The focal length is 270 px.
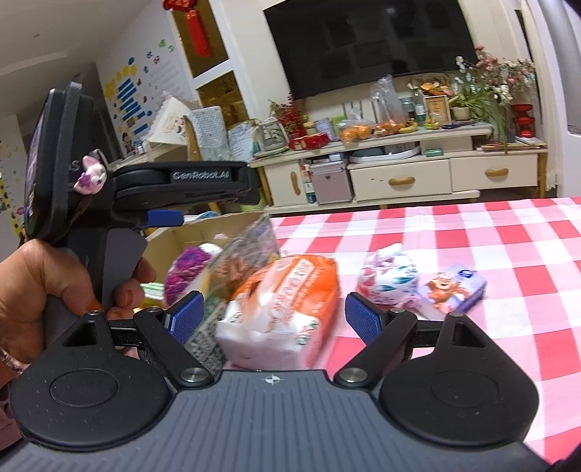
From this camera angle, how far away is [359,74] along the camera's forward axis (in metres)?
1.263

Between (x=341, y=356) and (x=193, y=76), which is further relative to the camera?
(x=193, y=76)

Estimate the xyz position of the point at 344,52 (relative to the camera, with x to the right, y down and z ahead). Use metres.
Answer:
(0.308, -0.990, 1.226)

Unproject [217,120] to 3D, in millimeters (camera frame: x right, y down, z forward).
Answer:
(-469, -747, 1621)

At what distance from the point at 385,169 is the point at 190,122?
3.606 feet

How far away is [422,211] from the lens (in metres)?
0.439

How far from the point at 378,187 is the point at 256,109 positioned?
952 millimetres

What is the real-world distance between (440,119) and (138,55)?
2.415 m

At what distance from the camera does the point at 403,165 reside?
3.898ft

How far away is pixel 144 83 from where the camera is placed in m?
1.903

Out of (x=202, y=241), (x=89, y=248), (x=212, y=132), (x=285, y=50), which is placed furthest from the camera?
(x=212, y=132)

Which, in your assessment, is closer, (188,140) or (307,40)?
(307,40)

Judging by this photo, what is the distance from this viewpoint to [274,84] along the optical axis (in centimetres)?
152.0

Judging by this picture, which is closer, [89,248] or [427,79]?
[89,248]

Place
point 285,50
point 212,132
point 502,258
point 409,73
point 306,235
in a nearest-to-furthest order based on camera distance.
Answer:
1. point 502,258
2. point 306,235
3. point 409,73
4. point 285,50
5. point 212,132

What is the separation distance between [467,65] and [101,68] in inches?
127.82

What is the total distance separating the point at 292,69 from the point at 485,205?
139.5cm

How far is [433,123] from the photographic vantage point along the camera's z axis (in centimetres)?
107.1

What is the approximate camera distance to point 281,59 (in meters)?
1.379

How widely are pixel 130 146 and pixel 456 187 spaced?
9.177 feet

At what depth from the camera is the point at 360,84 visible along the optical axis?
4.337ft

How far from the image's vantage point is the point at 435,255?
326 millimetres

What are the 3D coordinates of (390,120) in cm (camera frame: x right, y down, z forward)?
(47.7, -54.0, 114.6)
